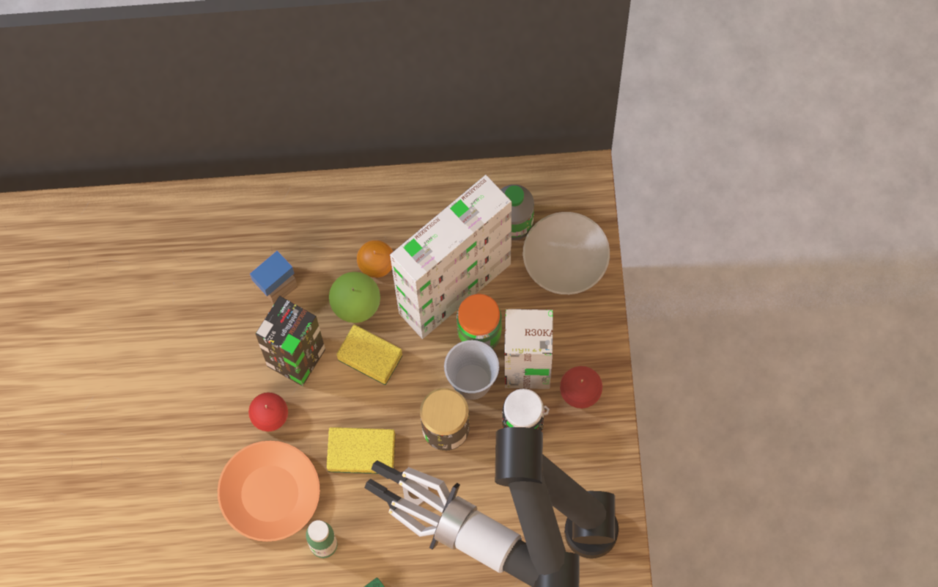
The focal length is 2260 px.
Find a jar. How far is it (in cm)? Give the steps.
Location: (479, 320)
Endpoints: (478, 294), (478, 340)
Size in pixels = 340 - 294 = 46 px
True size ≈ 7.1 cm
Depth = focal length * true size / size in pixels = 2260 * 7.1 / 46 = 348.8 cm
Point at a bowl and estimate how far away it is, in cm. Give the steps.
Location: (566, 253)
Endpoints: (523, 253), (609, 253)
Size in pixels = 609 - 523 = 86 px
True size ≈ 13.6 cm
Depth = focal length * true size / size in pixels = 2260 * 13.6 / 86 = 357.4 cm
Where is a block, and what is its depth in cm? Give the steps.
Location: (272, 273)
Endpoints: (257, 285), (286, 261)
Size in pixels = sqrt((286 - 257)^2 + (285 - 261)^2) = 38 px
True size ≈ 5.8 cm
Depth = focal length * true size / size in pixels = 2260 * 5.8 / 38 = 344.9 cm
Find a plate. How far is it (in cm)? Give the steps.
Location: (268, 491)
Endpoints: (218, 491), (319, 491)
Size in pixels = 319 - 218 = 101 px
True size ≈ 15.6 cm
Depth = focal length * true size / size in pixels = 2260 * 15.6 / 101 = 349.1 cm
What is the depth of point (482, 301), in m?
3.484
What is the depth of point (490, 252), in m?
3.467
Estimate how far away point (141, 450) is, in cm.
353.2
